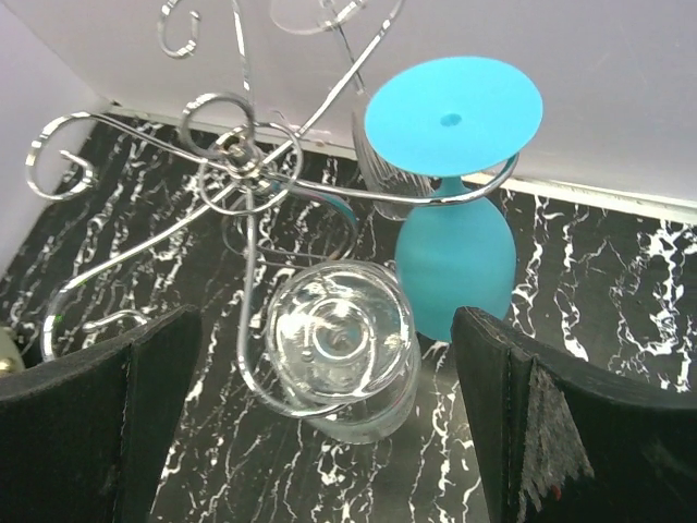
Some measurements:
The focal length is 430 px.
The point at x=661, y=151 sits 445 mm from the camera.
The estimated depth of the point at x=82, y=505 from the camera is 80 mm.
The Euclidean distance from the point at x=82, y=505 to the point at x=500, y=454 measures 93 mm.
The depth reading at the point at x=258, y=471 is 469 mm.
